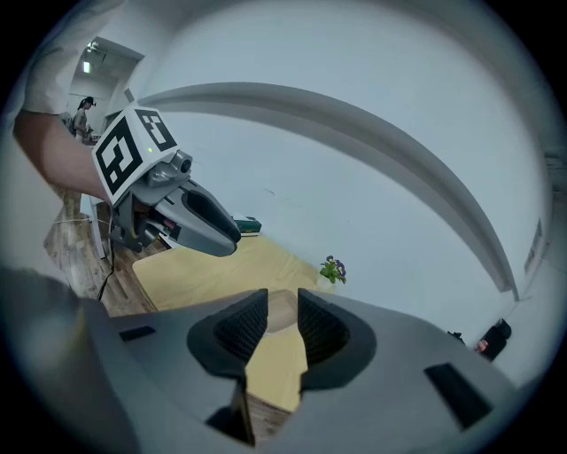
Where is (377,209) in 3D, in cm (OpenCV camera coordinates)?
(46.6, -8.1, 58.3)

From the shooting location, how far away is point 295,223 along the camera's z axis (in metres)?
0.716

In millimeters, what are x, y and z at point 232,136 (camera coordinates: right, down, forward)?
(-314, -547, 707)

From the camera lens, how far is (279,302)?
1.276 feet

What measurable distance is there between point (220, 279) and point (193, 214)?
1.060 ft

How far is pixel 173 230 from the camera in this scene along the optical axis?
112 millimetres

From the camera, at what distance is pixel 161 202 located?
10.1 centimetres

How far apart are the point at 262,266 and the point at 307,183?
0.448 meters

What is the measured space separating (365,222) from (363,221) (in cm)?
1.1

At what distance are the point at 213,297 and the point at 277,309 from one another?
0.618ft

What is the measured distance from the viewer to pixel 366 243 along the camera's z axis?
63.2cm

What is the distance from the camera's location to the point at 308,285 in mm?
537

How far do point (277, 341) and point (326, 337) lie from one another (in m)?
0.317

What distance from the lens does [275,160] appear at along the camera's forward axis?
26.45 inches

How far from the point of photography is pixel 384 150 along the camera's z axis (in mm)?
509

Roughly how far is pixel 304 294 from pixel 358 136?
0.741 m

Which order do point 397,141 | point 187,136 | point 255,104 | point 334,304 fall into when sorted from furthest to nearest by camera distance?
point 187,136 → point 255,104 → point 397,141 → point 334,304

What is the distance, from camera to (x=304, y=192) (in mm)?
669

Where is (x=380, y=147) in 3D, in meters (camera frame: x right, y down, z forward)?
(0.469, -0.381, 0.513)

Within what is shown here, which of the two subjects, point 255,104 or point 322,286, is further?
point 255,104

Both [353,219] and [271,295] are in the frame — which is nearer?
[271,295]

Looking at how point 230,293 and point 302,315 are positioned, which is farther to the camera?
point 230,293

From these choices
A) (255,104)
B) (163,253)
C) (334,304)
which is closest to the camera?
(334,304)
